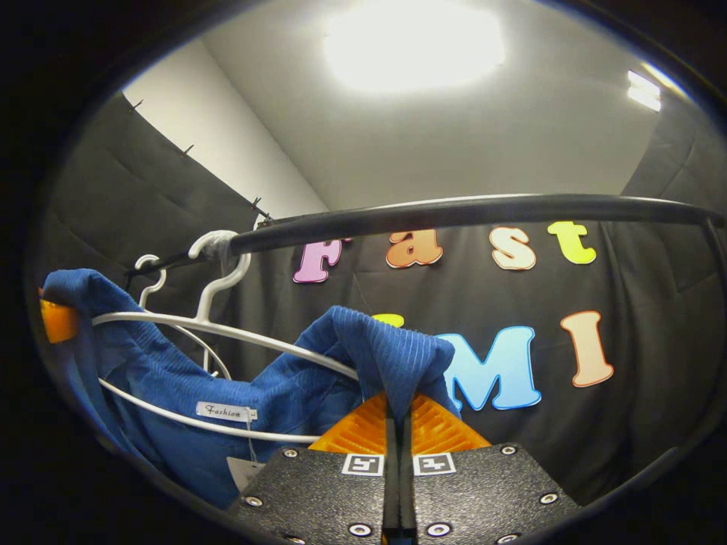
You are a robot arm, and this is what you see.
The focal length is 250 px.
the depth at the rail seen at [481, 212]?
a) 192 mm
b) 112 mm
b

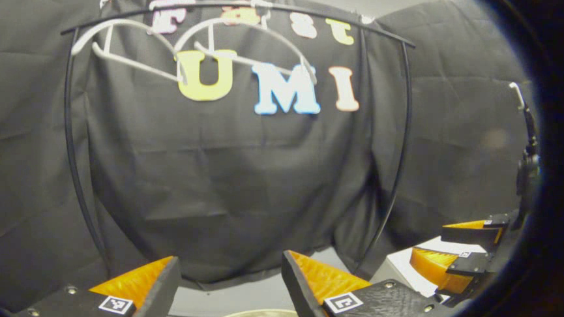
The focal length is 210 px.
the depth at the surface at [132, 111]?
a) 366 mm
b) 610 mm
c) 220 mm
b

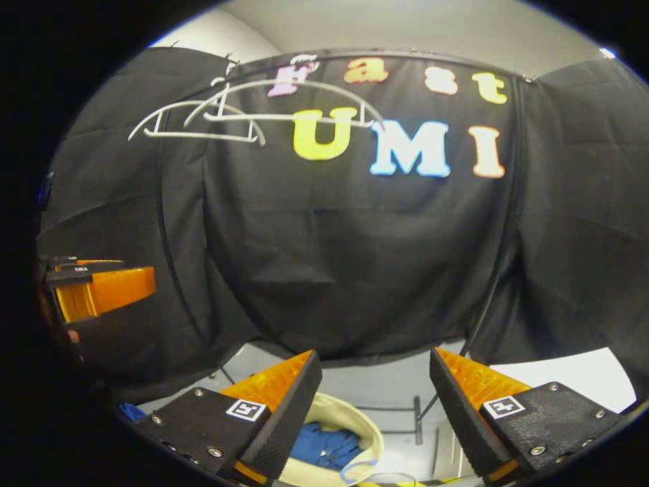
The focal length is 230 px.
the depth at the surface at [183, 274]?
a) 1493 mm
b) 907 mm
b

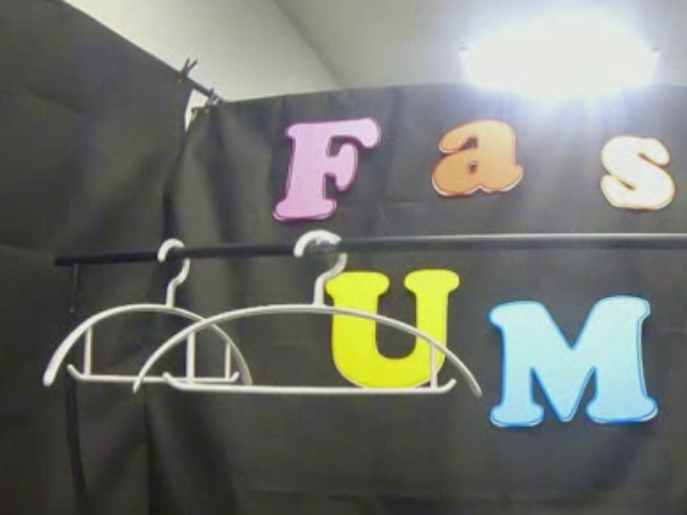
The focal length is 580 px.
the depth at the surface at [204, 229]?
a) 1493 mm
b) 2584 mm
a

